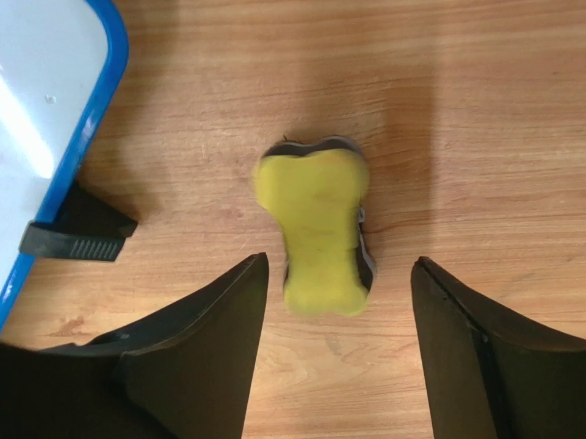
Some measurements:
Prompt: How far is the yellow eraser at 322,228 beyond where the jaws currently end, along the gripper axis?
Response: Around 0.2 inches.

